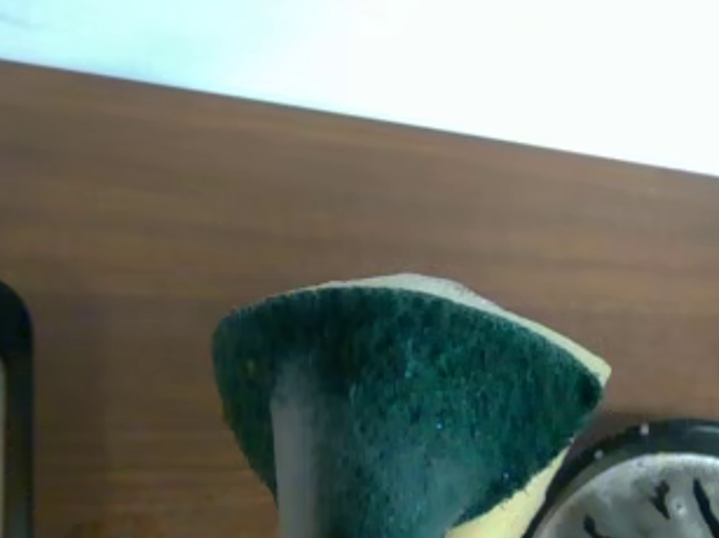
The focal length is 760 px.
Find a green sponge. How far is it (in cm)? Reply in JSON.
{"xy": [403, 398], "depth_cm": 8.4}
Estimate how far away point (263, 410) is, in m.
0.092
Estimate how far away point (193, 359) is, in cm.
34.1
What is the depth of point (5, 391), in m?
0.289
